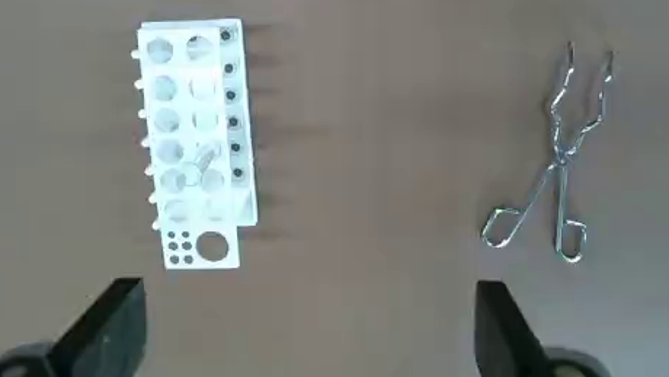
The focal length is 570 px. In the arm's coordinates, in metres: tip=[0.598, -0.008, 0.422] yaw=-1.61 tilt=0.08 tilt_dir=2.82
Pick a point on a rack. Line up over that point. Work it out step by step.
Rack: pixel (198, 141)
Spot straight below the gripper: (352, 69)
Offset right in the image: about -0.133 m
Offset up in the image: about -0.050 m
Image right, in the arm's axes = (cos(yaw), sin(yaw)) = (cos(-1.61), sin(-1.61)) = (-0.039, -0.999)
Image up, in the arm's axes = (-sin(yaw), cos(yaw)) = (0.999, -0.039)
Move = offset right * image right + offset up * image up = -0.133 * (-0.039, -0.999) + (-0.050) * (0.999, -0.039) = (-0.045, 0.135) m
Target = tip + move = (0.598, -0.008) + (-0.045, 0.135) = (0.553, 0.127) m
Distance to move = sqrt((-0.045)^2 + 0.135^2) = 0.142 m
Lined up already (within 0.02 m)? 0.142 >= 0.02, so no
